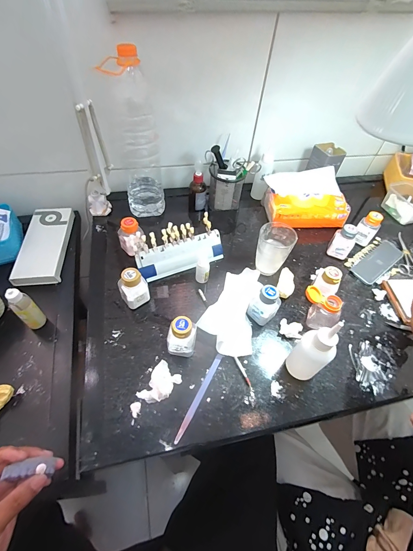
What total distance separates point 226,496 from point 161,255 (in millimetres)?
460

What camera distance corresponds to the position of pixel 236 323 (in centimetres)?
46.6

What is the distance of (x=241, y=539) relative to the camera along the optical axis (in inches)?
18.11

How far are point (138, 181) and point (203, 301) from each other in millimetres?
356

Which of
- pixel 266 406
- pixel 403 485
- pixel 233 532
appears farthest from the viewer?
pixel 403 485

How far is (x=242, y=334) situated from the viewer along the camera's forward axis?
17.82 inches

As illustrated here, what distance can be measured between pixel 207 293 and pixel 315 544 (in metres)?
0.50

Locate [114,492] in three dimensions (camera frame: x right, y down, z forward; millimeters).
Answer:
(-305, 721, 895)

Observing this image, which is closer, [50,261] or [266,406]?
[266,406]

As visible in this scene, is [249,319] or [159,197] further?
[159,197]

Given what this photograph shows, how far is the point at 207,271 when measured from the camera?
1.650 ft

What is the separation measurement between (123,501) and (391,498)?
790 mm

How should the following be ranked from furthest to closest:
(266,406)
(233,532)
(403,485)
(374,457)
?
1. (374,457)
2. (403,485)
3. (233,532)
4. (266,406)

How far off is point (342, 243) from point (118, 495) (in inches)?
40.71

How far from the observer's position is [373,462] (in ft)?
1.95

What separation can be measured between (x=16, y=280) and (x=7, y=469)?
377 mm

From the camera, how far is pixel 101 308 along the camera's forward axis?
1.575 feet

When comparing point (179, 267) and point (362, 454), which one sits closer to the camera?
point (179, 267)

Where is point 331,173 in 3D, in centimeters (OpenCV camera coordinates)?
(29.5, -24.3, 64.0)

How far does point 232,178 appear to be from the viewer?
0.61m

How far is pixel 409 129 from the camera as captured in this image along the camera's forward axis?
277 millimetres

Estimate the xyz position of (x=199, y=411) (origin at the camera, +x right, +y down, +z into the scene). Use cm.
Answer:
(-1.0, 19.4, 38.5)

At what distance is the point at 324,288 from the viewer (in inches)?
18.88
